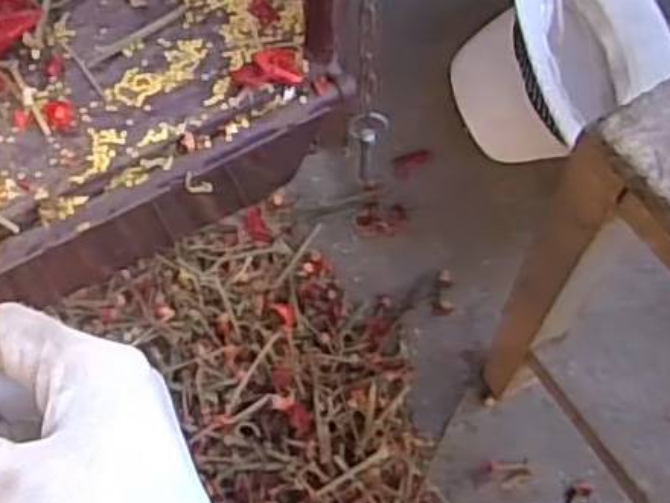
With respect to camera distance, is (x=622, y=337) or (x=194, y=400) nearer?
(x=194, y=400)

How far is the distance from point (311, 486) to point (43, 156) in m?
0.382

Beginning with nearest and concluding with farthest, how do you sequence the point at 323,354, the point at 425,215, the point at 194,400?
1. the point at 194,400
2. the point at 323,354
3. the point at 425,215

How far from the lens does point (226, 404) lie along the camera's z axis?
28.56 inches

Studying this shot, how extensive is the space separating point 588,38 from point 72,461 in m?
0.777

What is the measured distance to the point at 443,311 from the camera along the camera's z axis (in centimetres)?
85.0

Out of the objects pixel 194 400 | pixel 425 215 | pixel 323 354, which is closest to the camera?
pixel 194 400

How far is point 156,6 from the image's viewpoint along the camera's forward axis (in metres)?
0.523

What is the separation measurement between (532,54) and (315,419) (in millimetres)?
349

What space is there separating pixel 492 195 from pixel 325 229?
0.170 m

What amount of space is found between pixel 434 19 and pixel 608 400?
0.447 meters

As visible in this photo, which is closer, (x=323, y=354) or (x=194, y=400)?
(x=194, y=400)

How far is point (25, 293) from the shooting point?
71.9 centimetres

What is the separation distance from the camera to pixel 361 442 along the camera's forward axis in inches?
29.99

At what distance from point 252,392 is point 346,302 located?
0.148 m

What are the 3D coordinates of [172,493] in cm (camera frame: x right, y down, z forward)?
(-5.4, 7.8, 29.2)

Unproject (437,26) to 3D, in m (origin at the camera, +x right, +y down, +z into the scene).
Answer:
(0.113, -0.256, 0.987)

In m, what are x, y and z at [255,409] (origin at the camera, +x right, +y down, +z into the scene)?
(-0.068, 0.125, 0.725)

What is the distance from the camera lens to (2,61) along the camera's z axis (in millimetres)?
499

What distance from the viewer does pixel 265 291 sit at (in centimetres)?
82.3

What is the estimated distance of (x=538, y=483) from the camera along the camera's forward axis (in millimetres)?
787

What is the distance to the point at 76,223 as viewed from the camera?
475 millimetres
